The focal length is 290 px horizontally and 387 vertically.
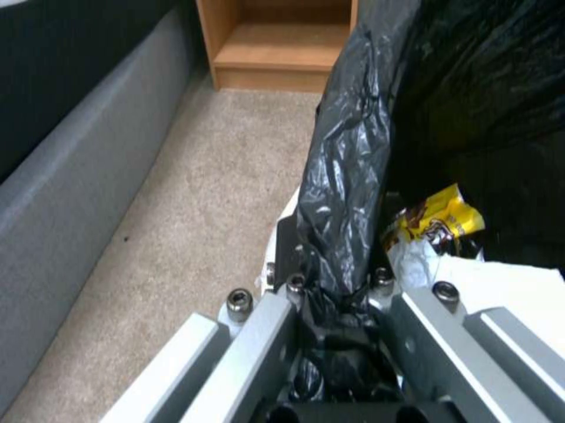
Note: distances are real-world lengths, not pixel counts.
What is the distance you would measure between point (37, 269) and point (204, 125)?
428mm

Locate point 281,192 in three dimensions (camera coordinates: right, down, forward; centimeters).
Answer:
(-0.3, -4.0, 59.8)

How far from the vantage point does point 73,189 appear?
18.24 inches

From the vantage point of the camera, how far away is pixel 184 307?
1.583 feet

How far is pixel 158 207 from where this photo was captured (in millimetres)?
608

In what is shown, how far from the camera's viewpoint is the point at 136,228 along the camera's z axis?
0.581m

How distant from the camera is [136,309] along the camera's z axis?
0.488 m

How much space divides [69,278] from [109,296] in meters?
0.064

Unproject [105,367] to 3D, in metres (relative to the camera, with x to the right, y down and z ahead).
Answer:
(-0.269, 0.169, 0.442)

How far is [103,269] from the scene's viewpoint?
536 mm

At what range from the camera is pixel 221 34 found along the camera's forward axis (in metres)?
0.806

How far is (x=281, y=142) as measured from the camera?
2.241 ft

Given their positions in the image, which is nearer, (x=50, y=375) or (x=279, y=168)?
(x=50, y=375)

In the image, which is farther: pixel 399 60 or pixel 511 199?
pixel 511 199

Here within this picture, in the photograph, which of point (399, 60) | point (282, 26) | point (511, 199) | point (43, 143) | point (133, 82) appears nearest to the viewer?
point (399, 60)

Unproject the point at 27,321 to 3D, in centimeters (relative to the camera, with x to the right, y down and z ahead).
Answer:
(-37.0, 11.0, 42.1)

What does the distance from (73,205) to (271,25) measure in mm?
651

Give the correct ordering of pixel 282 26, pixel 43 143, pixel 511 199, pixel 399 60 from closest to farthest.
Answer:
1. pixel 399 60
2. pixel 511 199
3. pixel 43 143
4. pixel 282 26

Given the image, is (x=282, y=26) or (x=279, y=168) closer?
(x=279, y=168)

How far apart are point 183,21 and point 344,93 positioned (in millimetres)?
768

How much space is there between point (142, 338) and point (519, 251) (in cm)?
48.8

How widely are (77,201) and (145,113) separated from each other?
21.4cm

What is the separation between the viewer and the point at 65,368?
44.6cm
